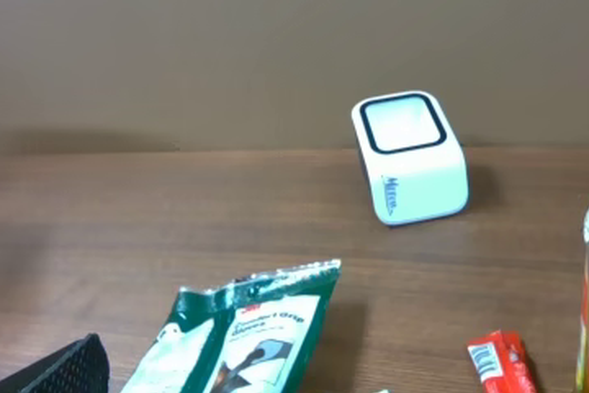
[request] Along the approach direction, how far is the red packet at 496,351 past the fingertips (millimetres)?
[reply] 177
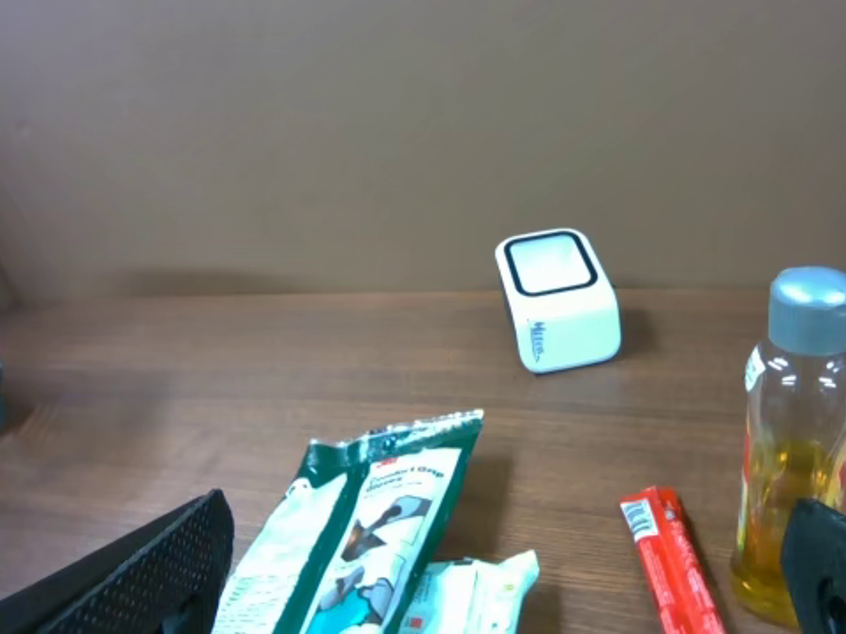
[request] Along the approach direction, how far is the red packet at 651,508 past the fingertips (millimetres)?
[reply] 177
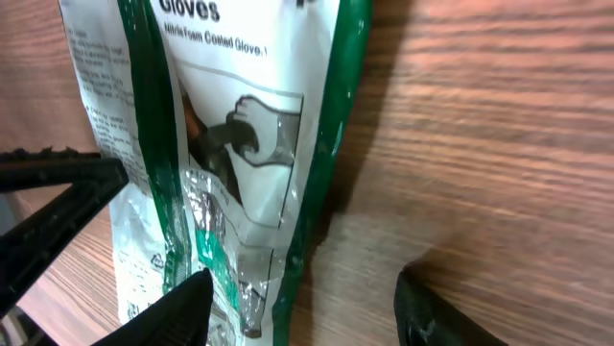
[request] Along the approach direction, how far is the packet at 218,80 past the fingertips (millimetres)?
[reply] 15
